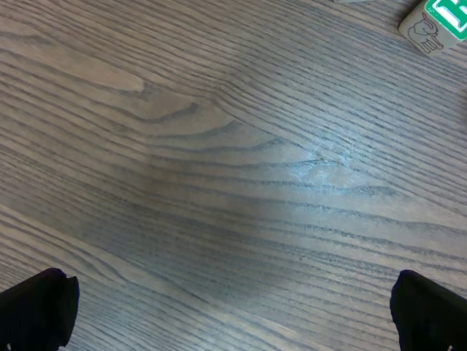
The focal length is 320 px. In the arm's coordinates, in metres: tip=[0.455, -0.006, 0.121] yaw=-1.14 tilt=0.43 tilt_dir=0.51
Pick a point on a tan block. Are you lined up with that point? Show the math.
Tan block: pixel (421, 29)
Spot straight below the gripper: (228, 220)
Error right in the image ≈ 0.118 m
Error up in the image ≈ 0.123 m
Image right, in the arm's axes = (cos(yaw), sin(yaw)) = (cos(-1.14), sin(-1.14)) = (0.418, -0.909)
Image up, in the arm's axes = (-sin(yaw), cos(yaw)) = (0.909, 0.418)
Move = error right · image right + error up · image up = 0.118 · (0.418, -0.909) + 0.123 · (0.909, 0.418) = (0.161, -0.056) m
Target = tip + move = (0.455, -0.006) + (0.161, -0.056) = (0.616, -0.062) m
Distance to move = √(0.161² + (-0.056)²) = 0.170 m
Lined up (within 0.02 m)? 0.170 ≥ 0.02, so no
